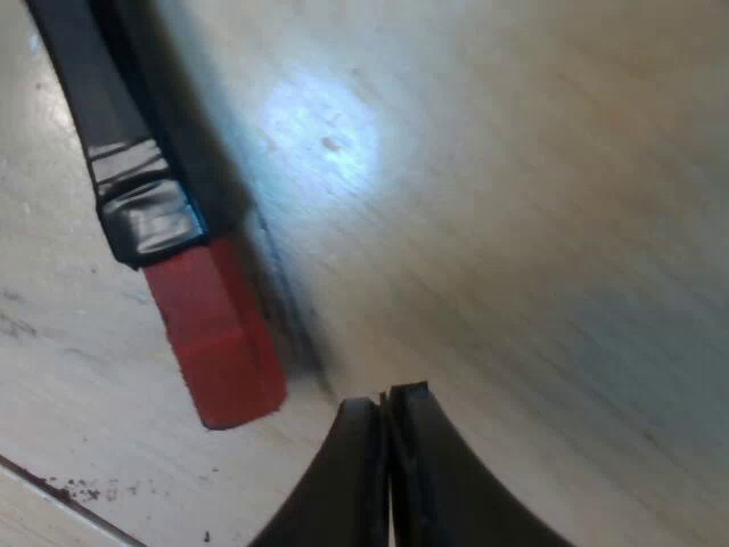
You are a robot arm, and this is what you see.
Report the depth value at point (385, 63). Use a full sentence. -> Point (385, 63) is at a depth of 18.4 centimeters.
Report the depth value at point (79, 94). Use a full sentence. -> Point (79, 94) is at a depth of 16.8 centimeters.
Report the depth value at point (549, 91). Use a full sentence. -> Point (549, 91) is at a depth of 18.3 centimeters.
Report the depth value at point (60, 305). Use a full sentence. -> Point (60, 305) is at a depth of 20.7 centimeters.
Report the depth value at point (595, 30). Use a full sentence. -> Point (595, 30) is at a depth of 17.9 centimeters.
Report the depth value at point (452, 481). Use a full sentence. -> Point (452, 481) is at a depth of 8.3 centimeters.
